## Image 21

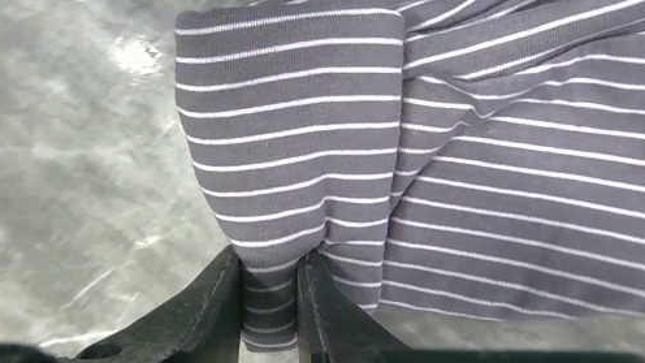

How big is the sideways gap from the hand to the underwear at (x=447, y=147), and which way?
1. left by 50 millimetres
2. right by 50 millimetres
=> 2.
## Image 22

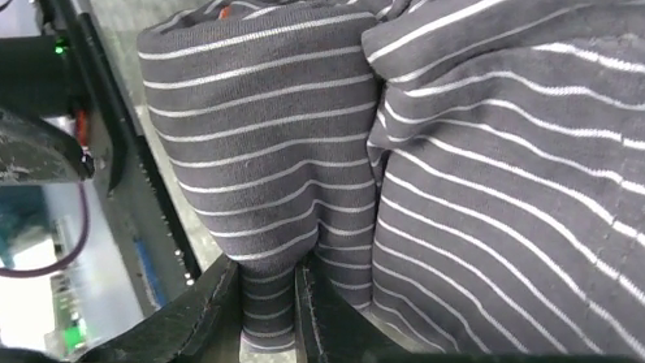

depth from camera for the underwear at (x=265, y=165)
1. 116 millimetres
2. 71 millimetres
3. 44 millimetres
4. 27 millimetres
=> 1.
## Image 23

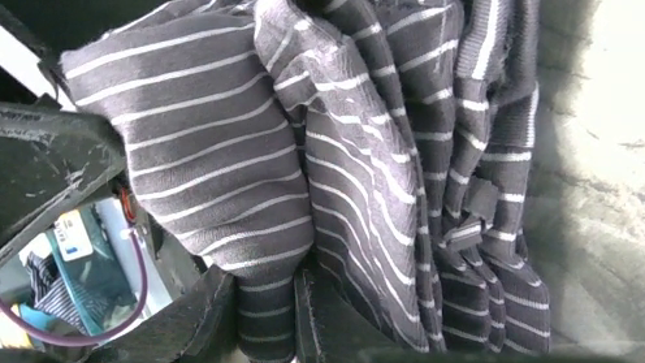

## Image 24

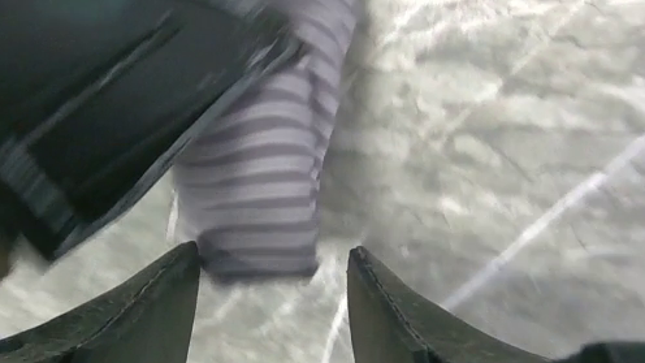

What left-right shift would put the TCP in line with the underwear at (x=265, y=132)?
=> left by 1 millimetre
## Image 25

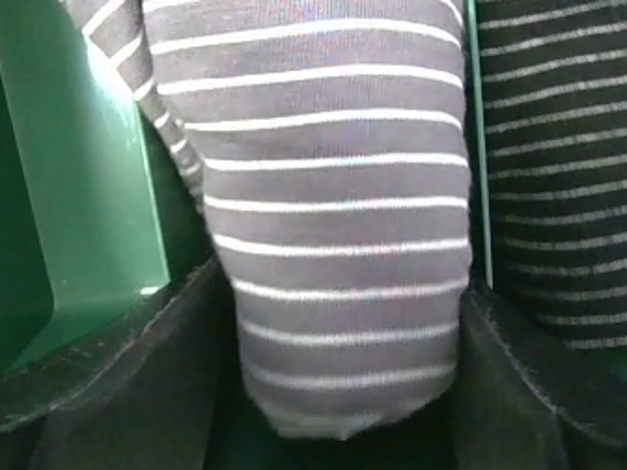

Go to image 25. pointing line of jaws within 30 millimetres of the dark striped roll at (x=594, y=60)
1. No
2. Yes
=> 1.
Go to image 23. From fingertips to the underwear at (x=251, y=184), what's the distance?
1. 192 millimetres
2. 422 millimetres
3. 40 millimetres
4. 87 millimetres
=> 3.
